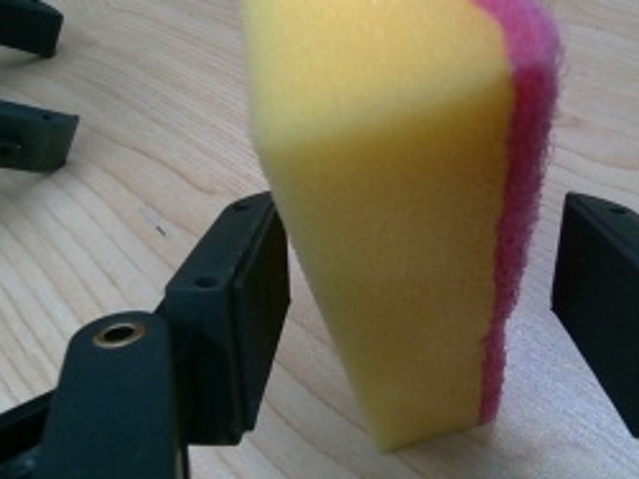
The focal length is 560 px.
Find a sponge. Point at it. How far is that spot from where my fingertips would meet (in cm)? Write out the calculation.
Where the fingertips would meet: pixel (422, 248), depth ≈ 11.2 cm
Sponge: pixel (403, 42), depth ≈ 5.2 cm
Ahead = object depth - fingertip depth = 5.2 - 11.2 = -6.0 cm
Right of the fingertips ≈ -0.6 cm
Down from the fingertips ≈ -2.3 cm
Straight-line distance = √(ahead² + right² + down²) = √((-6.0)² + (-0.6)² + (-2.3)²) = 6.5 cm
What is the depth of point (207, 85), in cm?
22.9
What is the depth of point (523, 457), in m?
0.130
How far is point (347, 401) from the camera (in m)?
0.143
